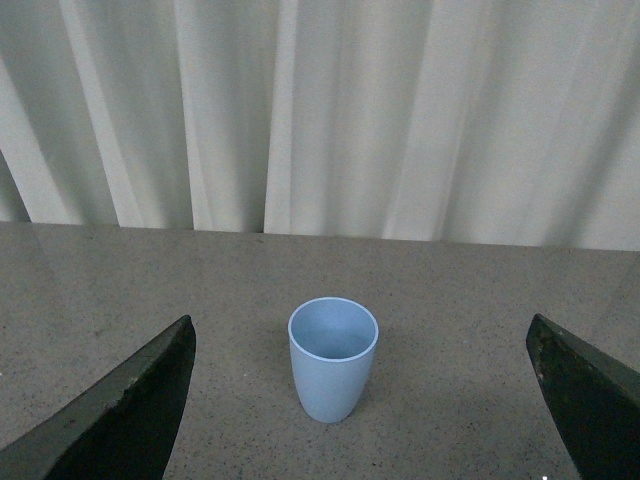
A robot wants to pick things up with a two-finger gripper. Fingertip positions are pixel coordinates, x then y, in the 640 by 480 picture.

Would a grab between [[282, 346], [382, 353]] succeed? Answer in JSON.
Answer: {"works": true}

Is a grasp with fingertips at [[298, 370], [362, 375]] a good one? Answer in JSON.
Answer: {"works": false, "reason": "too_narrow"}

